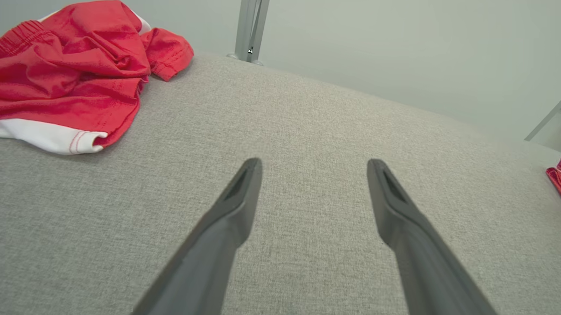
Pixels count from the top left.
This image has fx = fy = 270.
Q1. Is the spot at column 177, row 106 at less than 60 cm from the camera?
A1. Yep

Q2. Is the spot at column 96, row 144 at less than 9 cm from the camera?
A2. Nope

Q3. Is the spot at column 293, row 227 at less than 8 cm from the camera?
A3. Nope

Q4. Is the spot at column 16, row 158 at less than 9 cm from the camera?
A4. Nope

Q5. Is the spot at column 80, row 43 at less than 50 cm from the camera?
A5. Yep

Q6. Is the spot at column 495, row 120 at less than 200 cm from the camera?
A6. Yep

